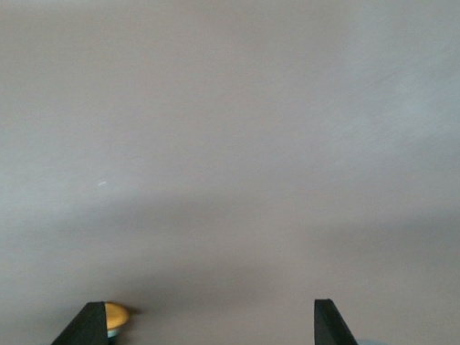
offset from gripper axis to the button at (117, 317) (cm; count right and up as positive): [-9.9, -9.3]
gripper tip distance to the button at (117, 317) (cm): 21.1
